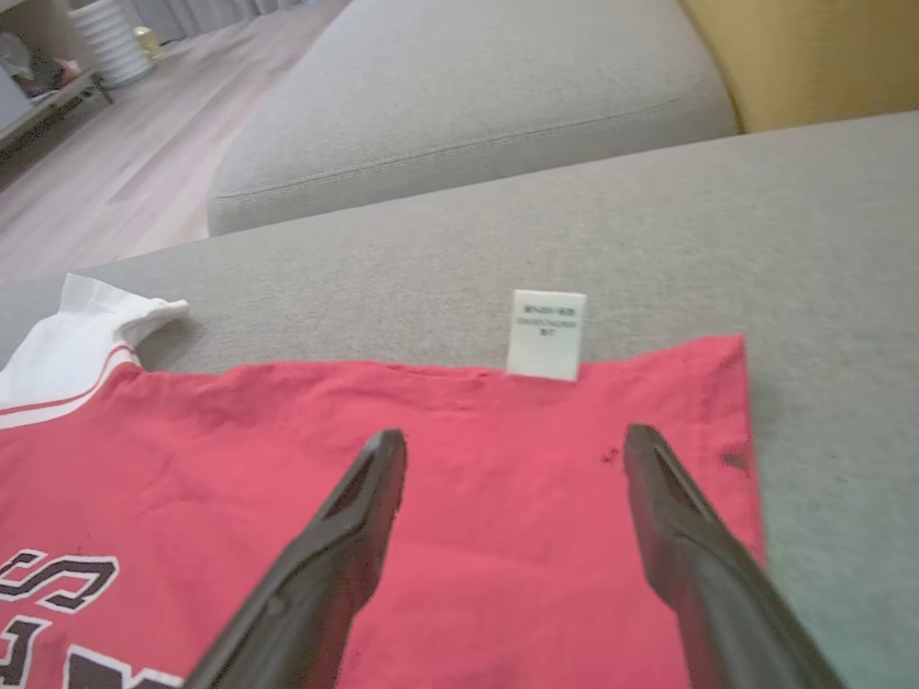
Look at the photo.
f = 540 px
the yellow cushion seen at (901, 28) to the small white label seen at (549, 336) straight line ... 38.3 centimetres
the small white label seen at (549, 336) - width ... 2.9 centimetres
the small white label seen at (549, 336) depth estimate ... 20.9 centimetres
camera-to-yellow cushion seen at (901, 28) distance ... 36.4 centimetres
